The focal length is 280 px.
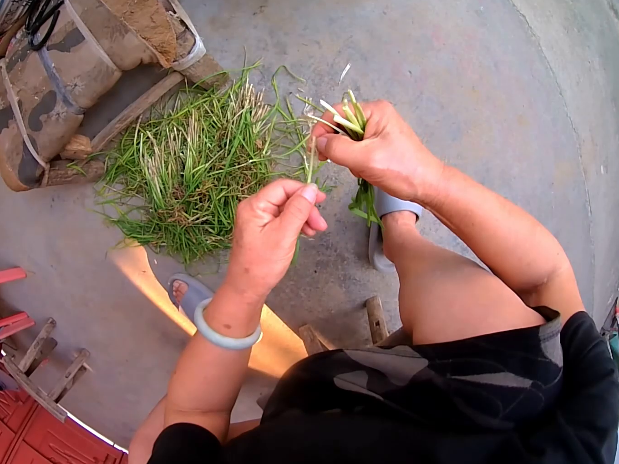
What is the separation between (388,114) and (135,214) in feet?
1.918

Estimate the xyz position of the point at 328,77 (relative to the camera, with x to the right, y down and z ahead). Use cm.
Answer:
(4.0, -28.4, 46.0)

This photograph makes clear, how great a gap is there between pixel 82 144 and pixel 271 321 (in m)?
0.591

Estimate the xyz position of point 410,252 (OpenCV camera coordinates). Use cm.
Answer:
(14.8, 3.2, 39.3)

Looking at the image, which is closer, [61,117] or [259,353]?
[61,117]

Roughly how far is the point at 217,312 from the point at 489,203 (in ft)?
0.921

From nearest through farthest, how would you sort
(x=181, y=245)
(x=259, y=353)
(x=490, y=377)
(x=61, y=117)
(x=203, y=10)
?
1. (x=490, y=377)
2. (x=61, y=117)
3. (x=203, y=10)
4. (x=181, y=245)
5. (x=259, y=353)

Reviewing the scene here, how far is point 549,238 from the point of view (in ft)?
0.687

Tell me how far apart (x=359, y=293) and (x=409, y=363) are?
0.460 meters

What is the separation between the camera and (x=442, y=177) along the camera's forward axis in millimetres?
218

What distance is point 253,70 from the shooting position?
1.474ft

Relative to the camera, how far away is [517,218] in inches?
8.66

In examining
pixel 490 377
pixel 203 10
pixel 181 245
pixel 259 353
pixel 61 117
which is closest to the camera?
pixel 490 377

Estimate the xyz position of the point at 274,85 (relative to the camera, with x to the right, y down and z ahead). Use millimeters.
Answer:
(-61, -270, 462)

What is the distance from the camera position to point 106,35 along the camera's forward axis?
0.688 feet

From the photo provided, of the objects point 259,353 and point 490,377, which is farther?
point 259,353

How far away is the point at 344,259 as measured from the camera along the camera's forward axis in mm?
620

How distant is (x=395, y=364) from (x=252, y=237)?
6.60 inches

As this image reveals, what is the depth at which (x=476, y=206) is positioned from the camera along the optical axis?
22.2cm

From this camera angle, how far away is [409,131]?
21.2 cm

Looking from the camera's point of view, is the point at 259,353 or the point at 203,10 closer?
the point at 203,10

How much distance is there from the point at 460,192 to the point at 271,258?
178 mm

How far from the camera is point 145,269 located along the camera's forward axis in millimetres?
618
